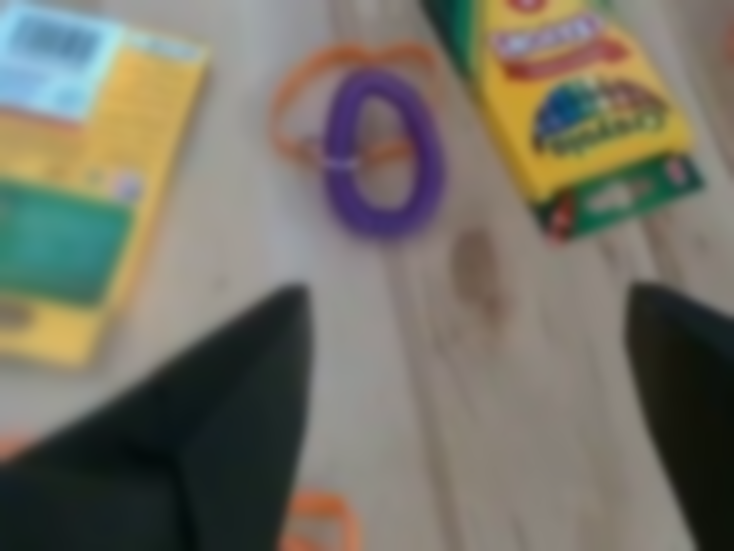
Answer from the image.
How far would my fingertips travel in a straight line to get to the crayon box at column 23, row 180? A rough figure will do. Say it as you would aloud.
Seven inches

